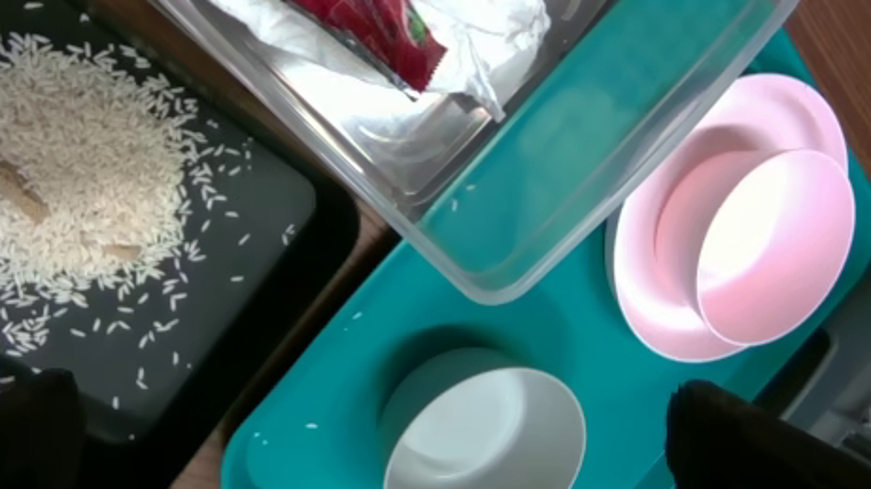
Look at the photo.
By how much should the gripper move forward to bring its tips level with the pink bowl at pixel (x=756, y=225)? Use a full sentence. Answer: Ignoring sideways offset, the pink bowl at pixel (x=756, y=225) is ahead of the fingertips along the gripper's pointing direction by 273 mm.
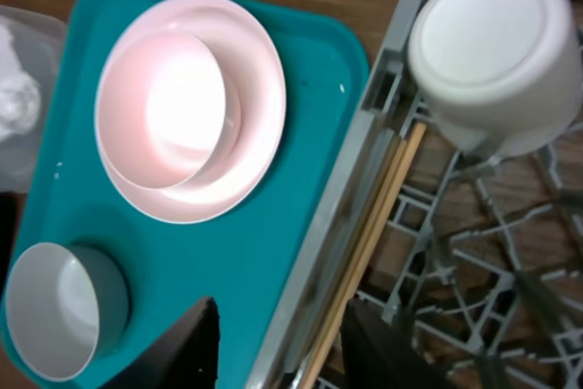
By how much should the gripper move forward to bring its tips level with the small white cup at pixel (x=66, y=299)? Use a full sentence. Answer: Ignoring sideways offset, the small white cup at pixel (x=66, y=299) is ahead of the fingertips along the gripper's pointing direction by 209 mm.
